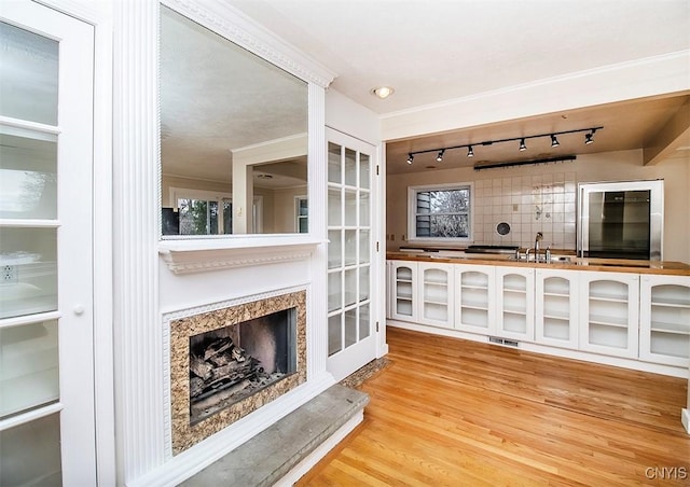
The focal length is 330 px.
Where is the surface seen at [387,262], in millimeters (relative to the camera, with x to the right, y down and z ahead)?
(553, 245, 4250)

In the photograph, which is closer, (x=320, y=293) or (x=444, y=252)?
(x=320, y=293)

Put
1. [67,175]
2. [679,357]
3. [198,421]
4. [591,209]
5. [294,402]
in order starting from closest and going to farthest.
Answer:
[67,175], [198,421], [294,402], [679,357], [591,209]

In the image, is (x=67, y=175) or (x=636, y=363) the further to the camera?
(x=636, y=363)

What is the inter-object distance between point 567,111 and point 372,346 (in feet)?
8.32

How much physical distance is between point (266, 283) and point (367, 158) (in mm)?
1678

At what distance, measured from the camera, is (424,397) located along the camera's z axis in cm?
251

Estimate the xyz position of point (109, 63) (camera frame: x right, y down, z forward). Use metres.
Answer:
(-0.92, -0.71, 1.28)

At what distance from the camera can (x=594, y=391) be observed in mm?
2570

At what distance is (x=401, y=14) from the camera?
167 centimetres

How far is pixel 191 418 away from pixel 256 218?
107cm

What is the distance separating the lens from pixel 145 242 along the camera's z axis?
1.38 m

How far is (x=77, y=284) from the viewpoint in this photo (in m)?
1.23

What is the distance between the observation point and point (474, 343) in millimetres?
3678

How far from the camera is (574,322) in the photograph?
10.4ft

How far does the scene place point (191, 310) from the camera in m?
1.56

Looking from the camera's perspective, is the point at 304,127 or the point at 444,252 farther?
the point at 444,252

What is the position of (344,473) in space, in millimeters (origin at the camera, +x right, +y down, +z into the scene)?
(-3, 1222, 1737)

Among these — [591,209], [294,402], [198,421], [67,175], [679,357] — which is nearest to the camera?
[67,175]

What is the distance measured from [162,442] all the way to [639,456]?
8.22ft

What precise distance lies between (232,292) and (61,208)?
815 mm

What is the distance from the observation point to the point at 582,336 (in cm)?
313

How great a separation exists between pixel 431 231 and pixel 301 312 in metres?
4.52
